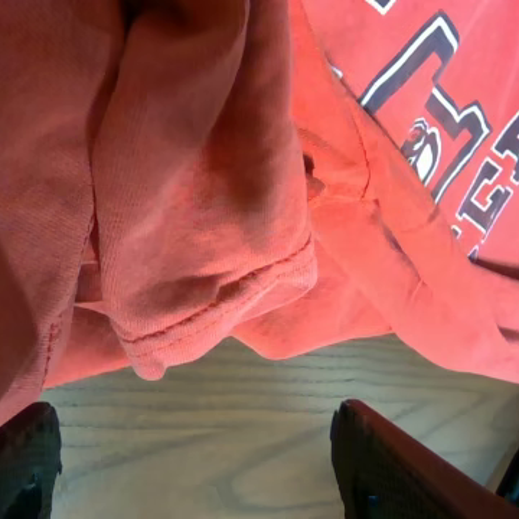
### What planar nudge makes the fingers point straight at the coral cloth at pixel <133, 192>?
Move 1.6 centimeters left and 3.3 centimeters up to align with the coral cloth at pixel <133, 192>.

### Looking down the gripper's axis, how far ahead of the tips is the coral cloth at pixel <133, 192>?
4.9 centimeters ahead.

